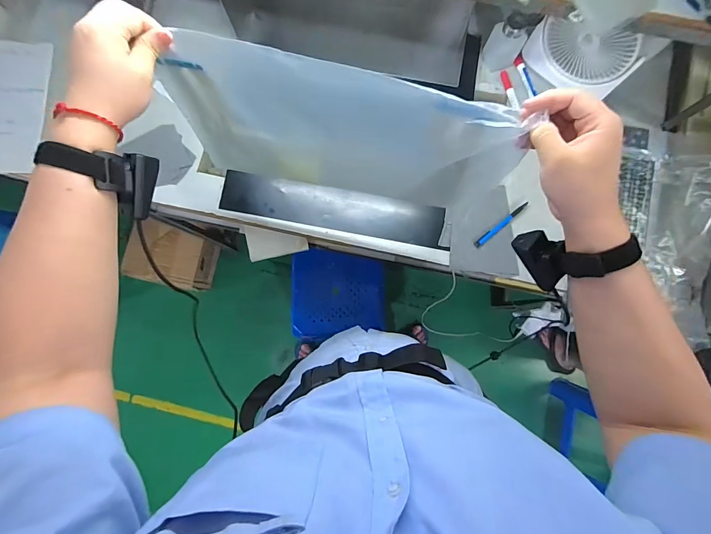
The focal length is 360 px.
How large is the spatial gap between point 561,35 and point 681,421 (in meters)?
0.688

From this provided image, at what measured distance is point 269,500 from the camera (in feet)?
0.739

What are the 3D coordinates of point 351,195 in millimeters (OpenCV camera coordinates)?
(-8, -148, 747)

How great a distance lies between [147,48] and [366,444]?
0.434 meters

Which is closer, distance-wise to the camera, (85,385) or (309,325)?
(85,385)

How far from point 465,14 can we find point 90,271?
2.953ft

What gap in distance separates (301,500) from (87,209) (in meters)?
0.297

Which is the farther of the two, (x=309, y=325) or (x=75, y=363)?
(x=309, y=325)

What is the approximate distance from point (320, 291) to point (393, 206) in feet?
1.452

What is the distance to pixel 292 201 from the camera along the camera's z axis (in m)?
0.741

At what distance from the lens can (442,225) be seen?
0.737m

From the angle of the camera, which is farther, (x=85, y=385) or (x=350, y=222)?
(x=350, y=222)

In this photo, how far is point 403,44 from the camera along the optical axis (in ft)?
2.759

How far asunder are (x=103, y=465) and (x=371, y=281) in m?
0.870

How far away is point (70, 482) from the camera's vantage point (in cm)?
21.5

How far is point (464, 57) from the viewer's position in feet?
2.599

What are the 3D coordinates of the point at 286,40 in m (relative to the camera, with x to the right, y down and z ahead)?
(-0.159, -0.518, 0.822)

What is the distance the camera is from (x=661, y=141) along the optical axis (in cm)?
76.4

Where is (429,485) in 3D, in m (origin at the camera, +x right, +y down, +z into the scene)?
(0.051, 0.152, 0.249)

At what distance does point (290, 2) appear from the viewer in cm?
77.2

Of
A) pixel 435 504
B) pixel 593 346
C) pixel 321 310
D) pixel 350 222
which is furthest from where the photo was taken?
pixel 321 310

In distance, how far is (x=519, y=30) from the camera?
70.1 centimetres

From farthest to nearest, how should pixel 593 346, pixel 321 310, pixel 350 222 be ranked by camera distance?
pixel 321 310, pixel 350 222, pixel 593 346
